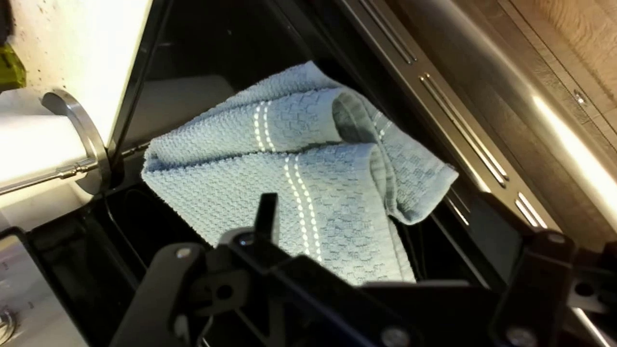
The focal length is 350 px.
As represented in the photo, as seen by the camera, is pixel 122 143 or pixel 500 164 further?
pixel 122 143

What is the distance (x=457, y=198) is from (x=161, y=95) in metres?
0.309

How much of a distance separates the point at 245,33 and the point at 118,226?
0.487m

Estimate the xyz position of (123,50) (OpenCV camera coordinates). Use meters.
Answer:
(-0.203, -0.134, 0.384)

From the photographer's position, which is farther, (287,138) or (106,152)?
(106,152)

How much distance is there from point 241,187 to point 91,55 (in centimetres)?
30.7

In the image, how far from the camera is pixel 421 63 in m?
0.296

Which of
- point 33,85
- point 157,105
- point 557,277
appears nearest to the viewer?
point 557,277

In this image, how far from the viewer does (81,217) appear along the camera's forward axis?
631 mm

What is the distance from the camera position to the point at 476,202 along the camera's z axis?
0.155m

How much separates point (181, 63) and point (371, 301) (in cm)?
31.7

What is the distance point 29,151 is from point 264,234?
0.498m

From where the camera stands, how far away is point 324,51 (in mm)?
236

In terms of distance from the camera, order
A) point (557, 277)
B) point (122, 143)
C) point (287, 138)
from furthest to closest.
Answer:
point (122, 143), point (287, 138), point (557, 277)

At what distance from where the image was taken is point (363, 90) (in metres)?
0.231

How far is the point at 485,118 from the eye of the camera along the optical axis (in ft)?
0.989

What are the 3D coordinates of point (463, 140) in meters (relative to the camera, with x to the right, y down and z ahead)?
(0.119, -0.026, 0.274)

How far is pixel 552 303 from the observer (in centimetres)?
8.1

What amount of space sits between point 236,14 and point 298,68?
76 millimetres

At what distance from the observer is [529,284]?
0.089 meters

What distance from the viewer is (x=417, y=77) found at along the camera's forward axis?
278 millimetres

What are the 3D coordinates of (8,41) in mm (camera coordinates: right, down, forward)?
(-493, -216, 578)

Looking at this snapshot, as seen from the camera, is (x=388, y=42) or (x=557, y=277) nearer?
(x=557, y=277)
